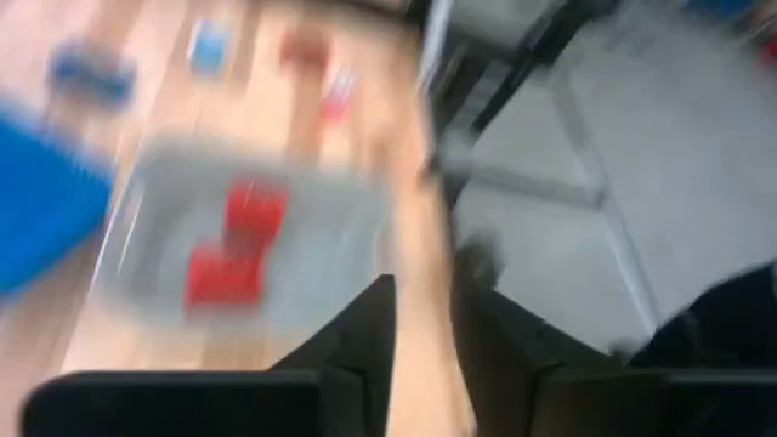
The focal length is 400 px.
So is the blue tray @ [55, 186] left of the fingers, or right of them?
Left.
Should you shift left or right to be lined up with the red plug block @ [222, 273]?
Left.
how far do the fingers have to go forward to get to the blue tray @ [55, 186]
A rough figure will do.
211 mm.
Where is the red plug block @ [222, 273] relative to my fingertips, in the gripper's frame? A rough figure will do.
143 mm left; 87 mm down; 178 mm forward.
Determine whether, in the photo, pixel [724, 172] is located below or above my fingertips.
Above.
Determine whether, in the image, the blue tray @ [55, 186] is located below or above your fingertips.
Above.
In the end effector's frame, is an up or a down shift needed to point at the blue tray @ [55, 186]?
Down.
